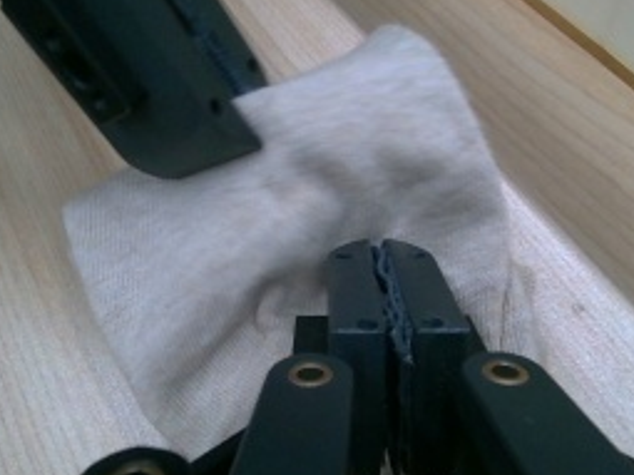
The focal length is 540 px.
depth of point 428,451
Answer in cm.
6.8 cm.
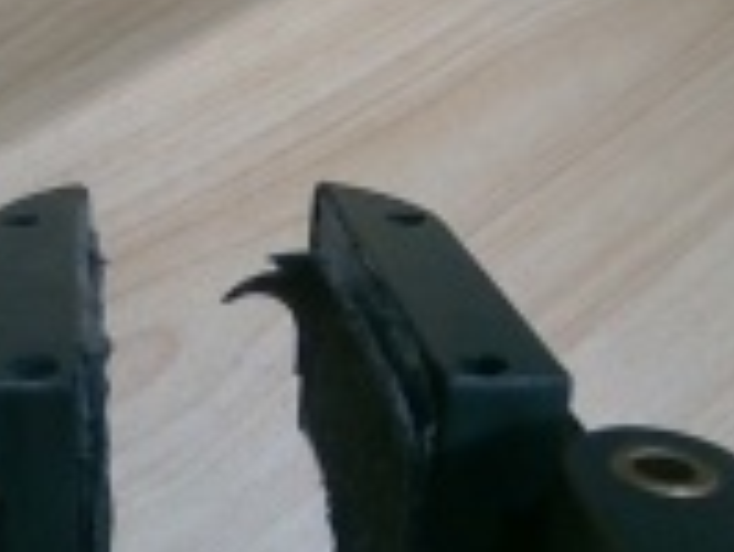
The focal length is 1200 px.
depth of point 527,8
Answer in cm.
25.5 cm.
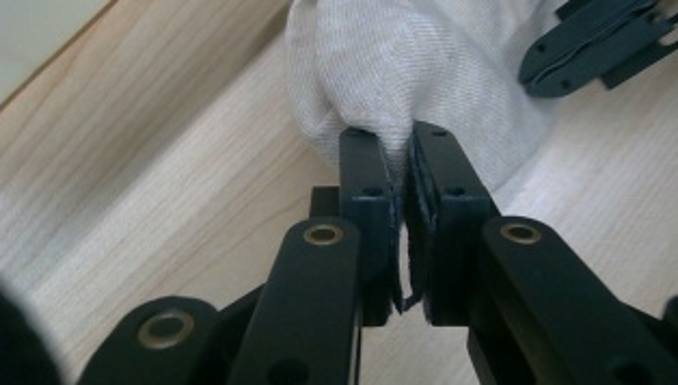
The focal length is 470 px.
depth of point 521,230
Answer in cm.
7.3 cm.
